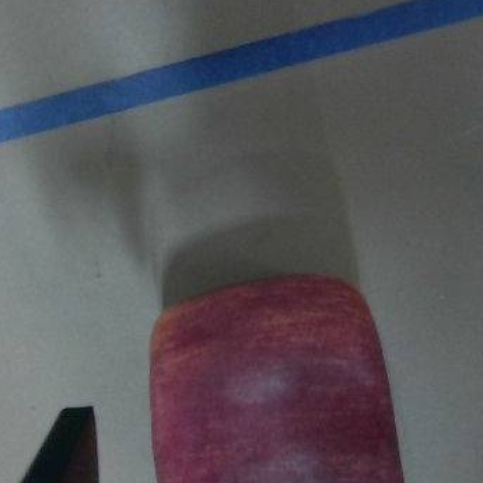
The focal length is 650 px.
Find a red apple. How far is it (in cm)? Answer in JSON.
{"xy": [272, 401], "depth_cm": 17.9}
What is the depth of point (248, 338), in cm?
18.4
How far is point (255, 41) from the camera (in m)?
0.193
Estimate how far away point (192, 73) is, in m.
0.194
